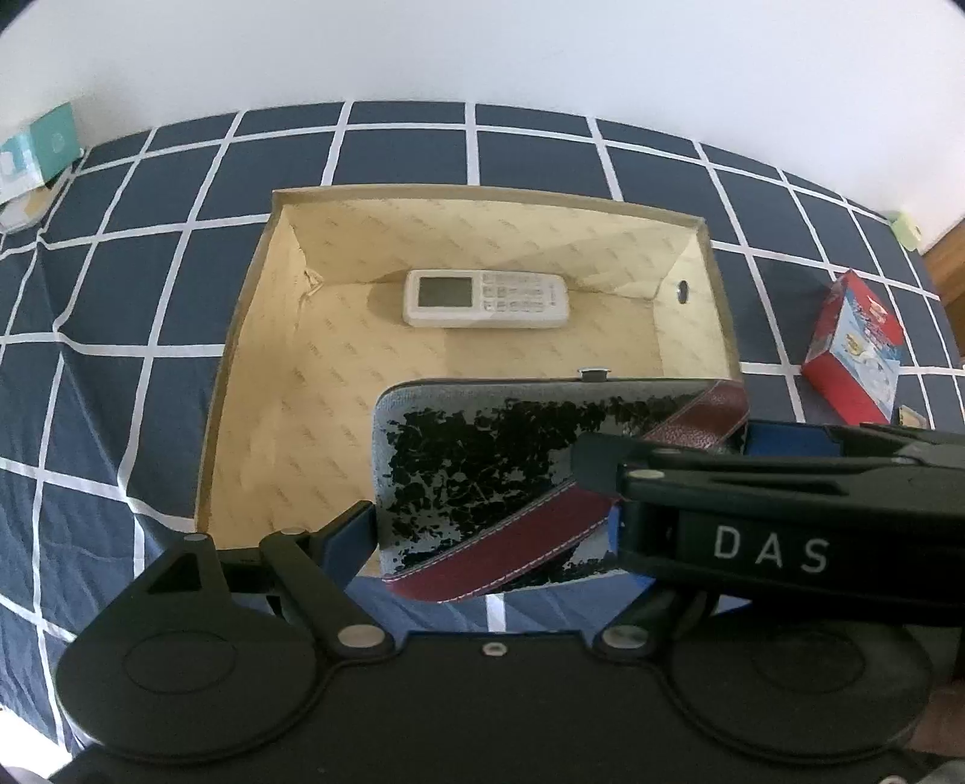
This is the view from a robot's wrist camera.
(1) The wallet won't move. To reach it, does the open cardboard box at (259, 338) go up or down in the image?
Options: up | down
Solution: down
(2) If the gripper picked up the wallet, would it bring it closer to the camera or farther from the camera to place it at the white phone?
Options: closer | farther
Solution: farther
(3) Which way, closer to the camera or farther from it, must the wallet be carried to arrive at the open cardboard box at (259, 338)?
Options: closer | farther
Solution: farther
(4) Which way across the photo must the white phone be dragged so that it reaches the open cardboard box at (259, 338)? Answer right or left.
Options: right | left
Solution: left
